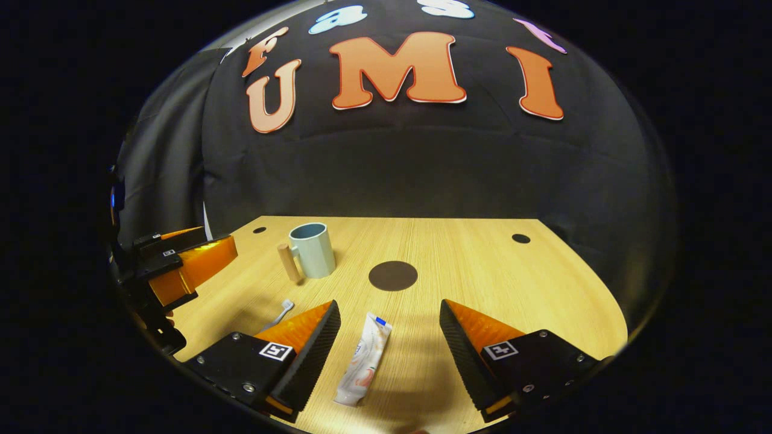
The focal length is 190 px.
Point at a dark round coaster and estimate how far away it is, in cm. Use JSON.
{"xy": [392, 275], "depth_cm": 34.6}
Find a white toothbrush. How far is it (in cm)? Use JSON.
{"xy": [287, 305], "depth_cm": 26.5}
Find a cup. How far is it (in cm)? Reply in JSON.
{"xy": [312, 245], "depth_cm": 31.3}
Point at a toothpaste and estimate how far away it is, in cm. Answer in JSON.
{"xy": [365, 357], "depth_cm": 17.5}
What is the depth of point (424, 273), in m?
0.345
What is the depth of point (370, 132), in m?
0.472
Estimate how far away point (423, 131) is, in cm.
44.0
